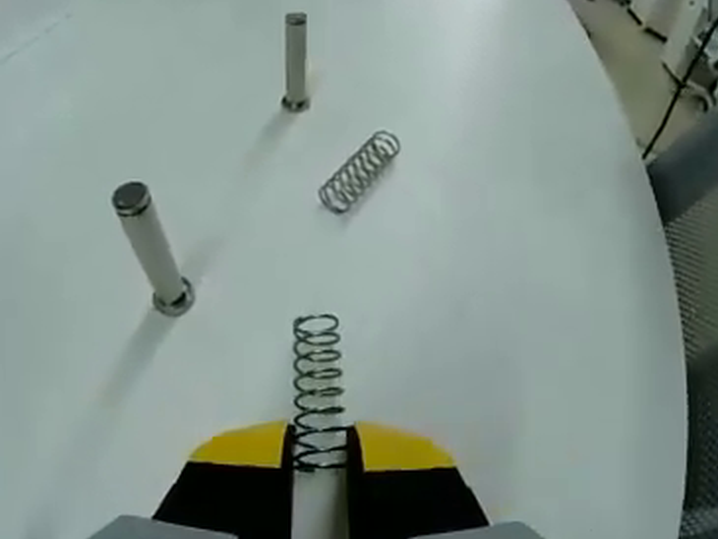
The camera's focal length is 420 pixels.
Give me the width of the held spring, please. Somewhere near 0.017 m.
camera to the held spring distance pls It's 0.138 m away.
